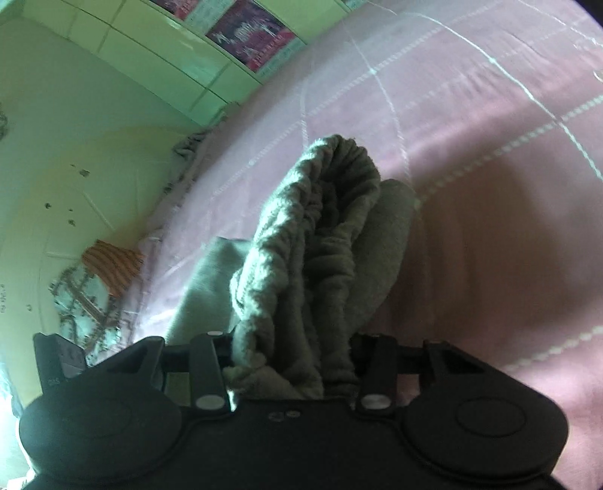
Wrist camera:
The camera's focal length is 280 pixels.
Question: Checking: how far is the poster at pixel (250, 36) from my camera right now?
[A] 1.33 meters
[B] 0.87 meters
Answer: A

Question: ok so the point at (387, 51) and the point at (141, 124), which one is further away from the camera in this shot
[A] the point at (141, 124)
[B] the point at (387, 51)
Answer: A

Question: Does the point at (215, 65) appear deeper in the image than the point at (482, 245)?
[A] Yes
[B] No
Answer: A

Question: Depth ordering question: the point at (238, 81) in front of the point at (118, 173) relative to the camera?
[A] No
[B] Yes
Answer: A

Question: Find the depth of the point at (246, 71).
[A] 13.60 meters
[B] 3.20 meters
[C] 6.59 meters
[D] 1.55 meters
Answer: D

